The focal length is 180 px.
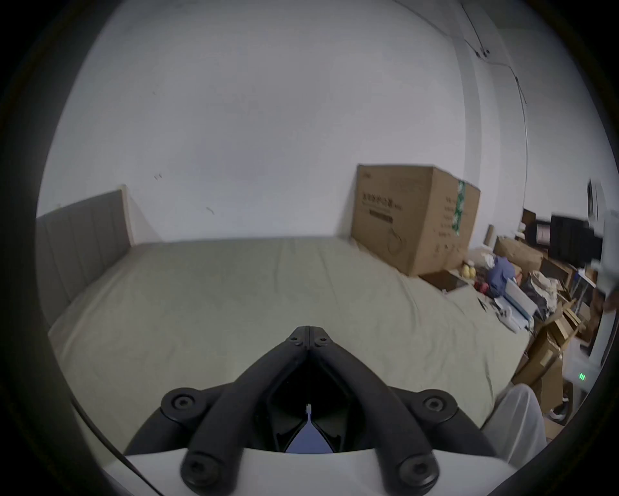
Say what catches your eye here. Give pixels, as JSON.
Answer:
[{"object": "blue shirt", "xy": [307, 442]}]

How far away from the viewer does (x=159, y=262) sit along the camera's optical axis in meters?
0.67

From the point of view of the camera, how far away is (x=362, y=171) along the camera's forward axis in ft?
3.61

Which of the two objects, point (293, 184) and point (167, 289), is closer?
point (167, 289)

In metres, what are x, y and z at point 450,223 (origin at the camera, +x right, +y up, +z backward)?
(0.692, 0.121, -0.722)

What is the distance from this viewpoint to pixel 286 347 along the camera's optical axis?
8.2 cm

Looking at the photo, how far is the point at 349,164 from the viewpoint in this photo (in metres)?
1.09

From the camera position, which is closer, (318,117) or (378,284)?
(378,284)

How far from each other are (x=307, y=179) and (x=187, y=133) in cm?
77.7

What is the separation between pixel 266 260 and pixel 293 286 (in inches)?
9.14

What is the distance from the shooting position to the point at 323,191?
111.6 centimetres

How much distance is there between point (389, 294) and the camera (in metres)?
0.62

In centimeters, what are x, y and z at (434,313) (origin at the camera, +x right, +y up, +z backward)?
(43.3, -22.5, -51.9)

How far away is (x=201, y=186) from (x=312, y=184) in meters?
0.67

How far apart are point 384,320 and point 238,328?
1.362 ft

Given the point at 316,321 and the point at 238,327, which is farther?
the point at 316,321

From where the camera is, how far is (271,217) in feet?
3.56

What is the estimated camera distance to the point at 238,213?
3.336 feet
